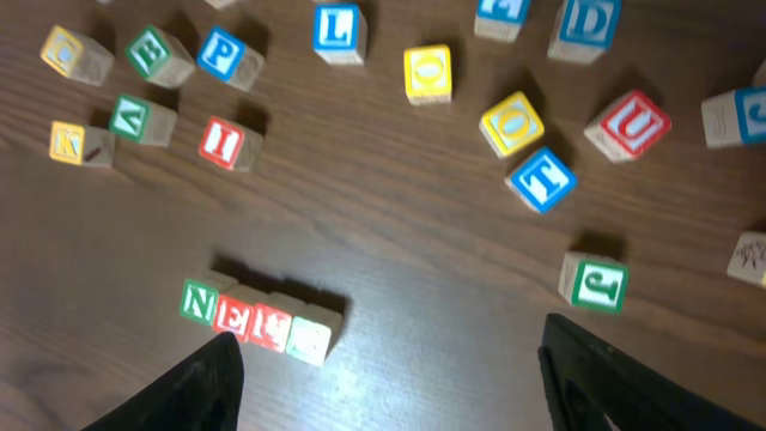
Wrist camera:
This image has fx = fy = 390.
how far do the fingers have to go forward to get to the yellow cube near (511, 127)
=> Roughly 17.3 centimeters
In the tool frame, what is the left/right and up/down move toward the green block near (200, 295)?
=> 13.8 centimeters to the left and 10.8 centimeters down
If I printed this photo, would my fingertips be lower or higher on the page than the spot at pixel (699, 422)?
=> Higher
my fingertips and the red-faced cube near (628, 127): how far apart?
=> Roughly 22.1 centimeters
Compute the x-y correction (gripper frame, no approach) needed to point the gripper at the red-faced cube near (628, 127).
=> 14.9 centimeters to the right and 2.2 centimeters up
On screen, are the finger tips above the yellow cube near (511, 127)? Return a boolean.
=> False
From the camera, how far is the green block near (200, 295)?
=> Roughly 29.5 centimeters
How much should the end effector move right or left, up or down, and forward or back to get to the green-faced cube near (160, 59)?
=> 16.4 centimeters to the left, 5.7 centimeters up and 23.5 centimeters forward
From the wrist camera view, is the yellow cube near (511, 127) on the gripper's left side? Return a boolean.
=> False
